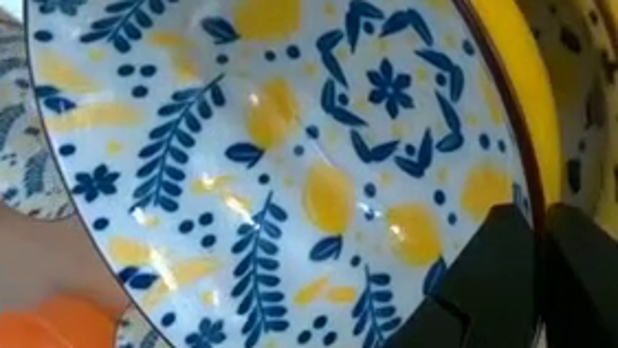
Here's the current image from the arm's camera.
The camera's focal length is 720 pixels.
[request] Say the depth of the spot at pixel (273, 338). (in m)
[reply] About 0.168 m.
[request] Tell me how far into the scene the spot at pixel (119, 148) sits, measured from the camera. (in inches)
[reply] About 7.0 in.
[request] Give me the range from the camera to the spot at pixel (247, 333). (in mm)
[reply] About 170 mm.
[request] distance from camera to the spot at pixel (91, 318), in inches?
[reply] About 22.2 in.
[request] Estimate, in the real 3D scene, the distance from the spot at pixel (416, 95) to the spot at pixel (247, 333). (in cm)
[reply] About 6.6 cm.
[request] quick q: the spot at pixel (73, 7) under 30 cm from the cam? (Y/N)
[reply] Y.
